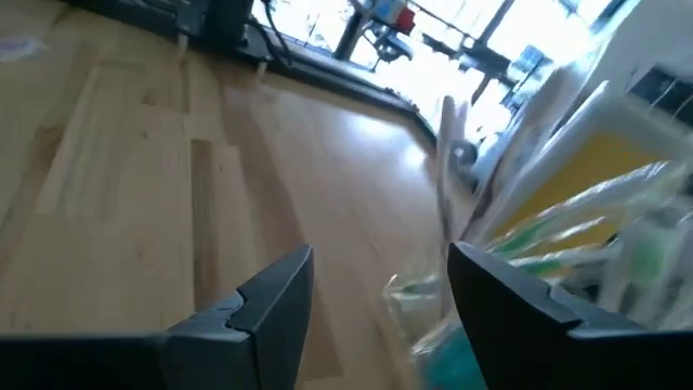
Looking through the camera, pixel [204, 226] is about 0.256 m away.
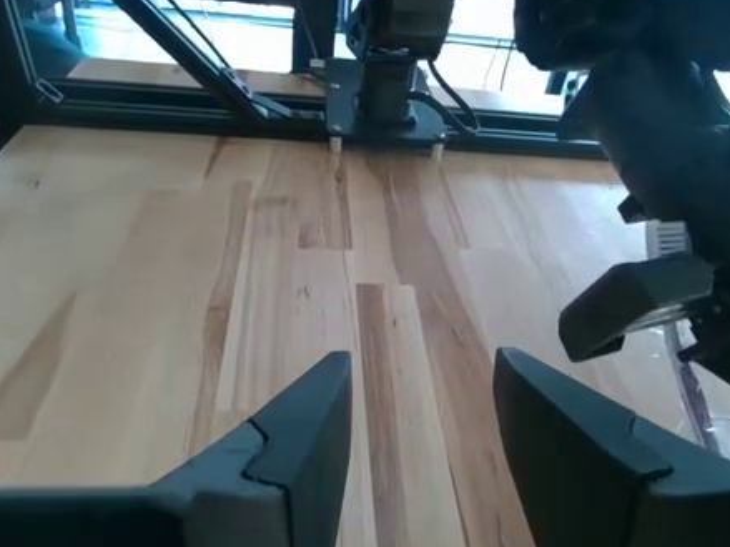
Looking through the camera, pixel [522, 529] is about 0.272 m away.
